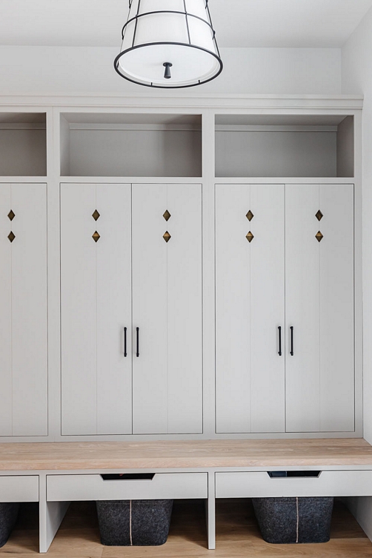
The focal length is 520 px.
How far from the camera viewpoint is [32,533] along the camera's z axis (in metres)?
2.85

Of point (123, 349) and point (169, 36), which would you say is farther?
point (123, 349)

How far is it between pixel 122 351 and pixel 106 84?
1.63m

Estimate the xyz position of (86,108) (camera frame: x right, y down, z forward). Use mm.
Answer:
(-554, -948, 2877)

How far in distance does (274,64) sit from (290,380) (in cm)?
194

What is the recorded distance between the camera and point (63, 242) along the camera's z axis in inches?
114

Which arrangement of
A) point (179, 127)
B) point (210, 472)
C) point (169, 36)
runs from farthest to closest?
1. point (179, 127)
2. point (210, 472)
3. point (169, 36)

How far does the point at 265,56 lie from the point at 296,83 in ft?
0.83

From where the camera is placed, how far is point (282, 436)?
2.94 metres

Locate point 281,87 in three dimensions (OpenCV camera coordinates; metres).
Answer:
(0.60, -1.21, 3.23)

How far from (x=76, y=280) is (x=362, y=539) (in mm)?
2021

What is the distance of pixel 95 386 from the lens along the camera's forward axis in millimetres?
2919

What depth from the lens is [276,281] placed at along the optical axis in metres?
2.92

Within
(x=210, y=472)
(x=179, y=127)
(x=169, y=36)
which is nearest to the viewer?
(x=169, y=36)

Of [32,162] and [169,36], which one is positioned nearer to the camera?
[169,36]

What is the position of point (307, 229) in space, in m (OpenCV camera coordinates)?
(0.68, -0.28, 2.92)

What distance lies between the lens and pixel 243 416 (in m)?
2.94

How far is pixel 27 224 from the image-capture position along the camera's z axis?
2902 millimetres

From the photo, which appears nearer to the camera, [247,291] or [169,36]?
[169,36]

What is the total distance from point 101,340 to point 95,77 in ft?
5.28

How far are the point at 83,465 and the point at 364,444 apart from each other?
1.47 metres

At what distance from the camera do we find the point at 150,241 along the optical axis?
9.55ft

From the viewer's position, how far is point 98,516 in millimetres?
2750
